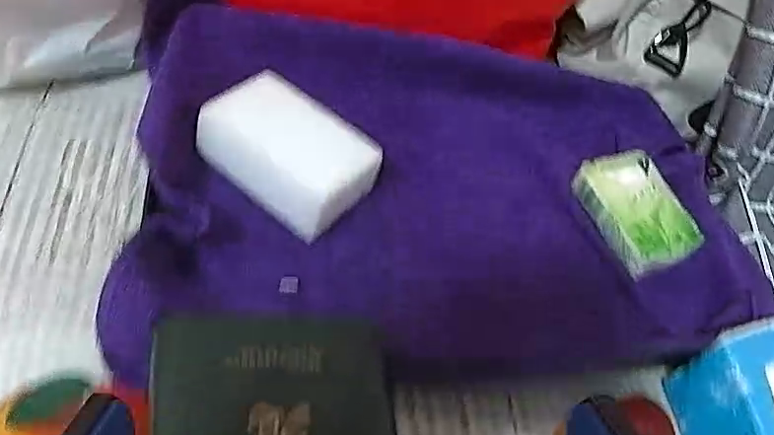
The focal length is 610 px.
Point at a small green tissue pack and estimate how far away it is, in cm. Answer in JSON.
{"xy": [640, 216], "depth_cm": 32.9}
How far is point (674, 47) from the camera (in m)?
0.382
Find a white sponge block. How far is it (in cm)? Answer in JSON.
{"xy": [290, 150], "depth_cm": 28.0}
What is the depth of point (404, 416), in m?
0.254
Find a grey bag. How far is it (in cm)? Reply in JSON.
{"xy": [660, 7], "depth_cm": 37.4}
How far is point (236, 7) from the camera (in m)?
0.347
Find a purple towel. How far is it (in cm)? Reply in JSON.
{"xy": [462, 244], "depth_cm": 31.3}
